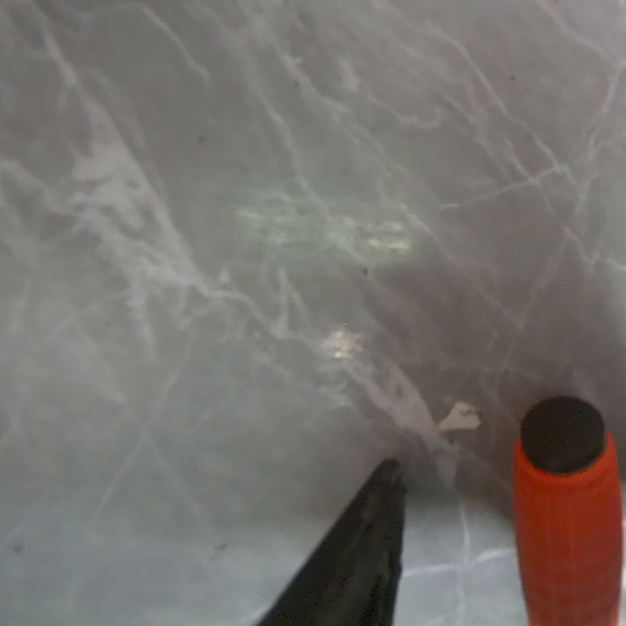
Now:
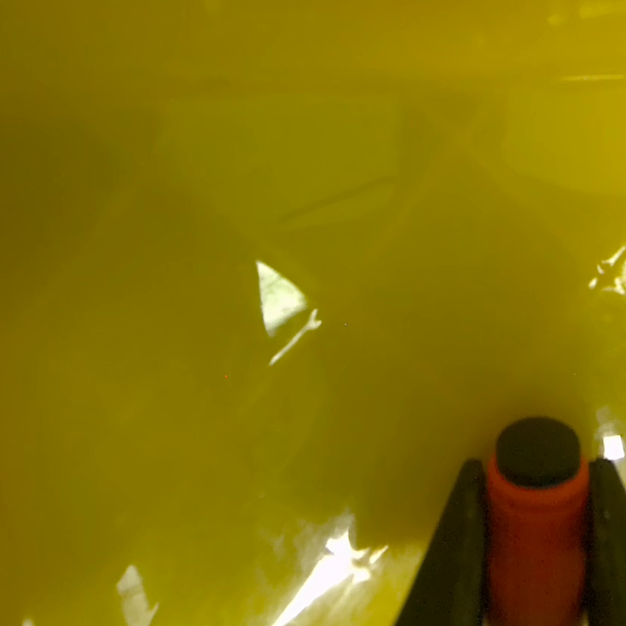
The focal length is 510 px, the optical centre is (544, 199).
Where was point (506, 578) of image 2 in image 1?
on the gripper
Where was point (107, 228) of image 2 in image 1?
out of view
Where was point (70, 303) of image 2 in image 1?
out of view
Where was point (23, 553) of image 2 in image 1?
out of view
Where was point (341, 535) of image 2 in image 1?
out of view
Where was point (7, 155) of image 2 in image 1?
out of view
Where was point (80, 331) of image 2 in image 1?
out of view
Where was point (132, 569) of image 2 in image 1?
out of view
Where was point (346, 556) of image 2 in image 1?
out of view
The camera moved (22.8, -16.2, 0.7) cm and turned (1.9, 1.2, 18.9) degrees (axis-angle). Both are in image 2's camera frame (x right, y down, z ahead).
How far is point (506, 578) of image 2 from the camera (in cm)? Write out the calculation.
Same point in image 1: it moves with the camera, so can't triangulate
Depth by eye ≈ 6.9 cm
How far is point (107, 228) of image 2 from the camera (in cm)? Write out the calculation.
Same point in image 1: out of view, so can't triangulate
Depth by eye ≈ 8.0 cm
